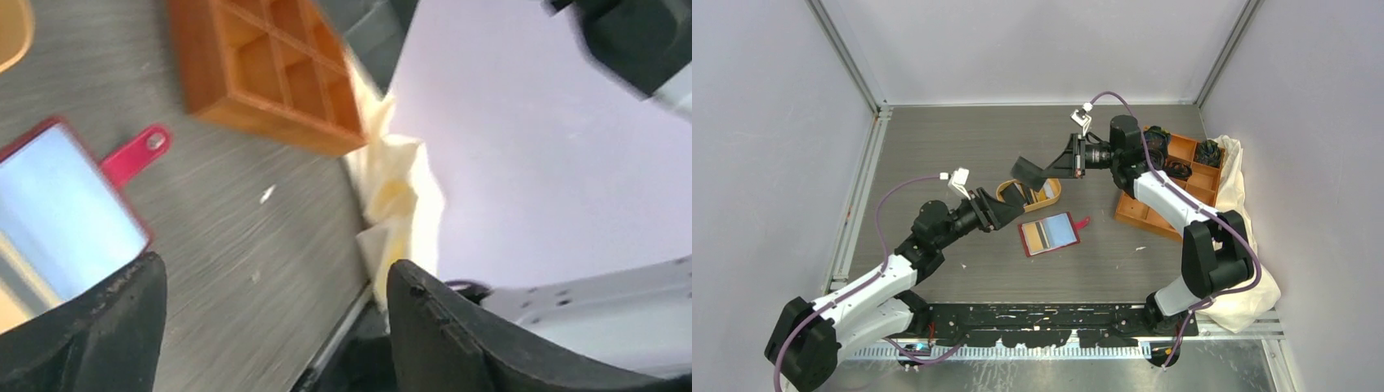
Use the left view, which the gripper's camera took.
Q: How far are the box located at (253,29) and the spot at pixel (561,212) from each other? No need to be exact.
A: approximately 48cm
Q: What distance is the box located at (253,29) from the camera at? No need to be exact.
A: approximately 52cm
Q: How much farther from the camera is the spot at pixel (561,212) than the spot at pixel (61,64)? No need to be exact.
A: approximately 42cm
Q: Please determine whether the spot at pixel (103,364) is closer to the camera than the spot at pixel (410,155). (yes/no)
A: yes
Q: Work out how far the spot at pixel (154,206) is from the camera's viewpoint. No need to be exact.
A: approximately 39cm
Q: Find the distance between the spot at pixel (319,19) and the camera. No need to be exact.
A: approximately 68cm
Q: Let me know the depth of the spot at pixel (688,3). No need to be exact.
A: approximately 30cm
